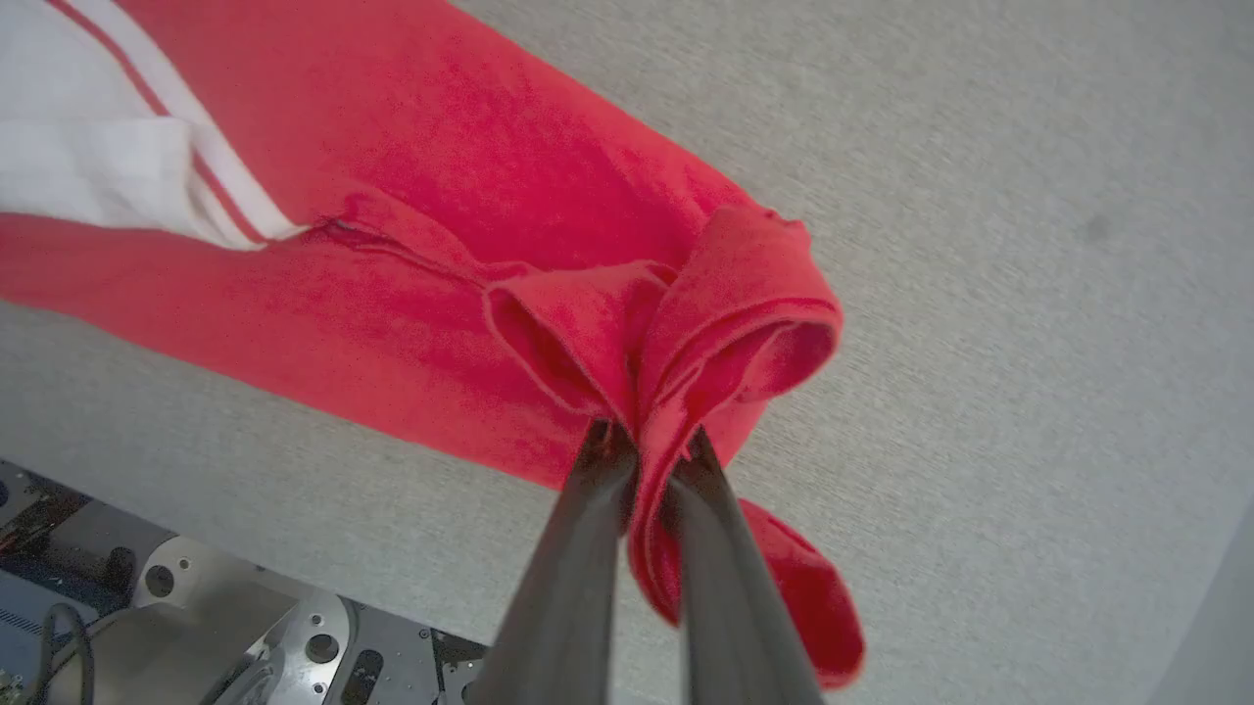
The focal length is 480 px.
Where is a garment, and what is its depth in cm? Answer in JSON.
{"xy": [419, 319], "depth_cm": 17.1}
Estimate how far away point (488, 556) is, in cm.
19.2
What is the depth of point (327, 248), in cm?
16.6
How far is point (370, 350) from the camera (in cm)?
17.3
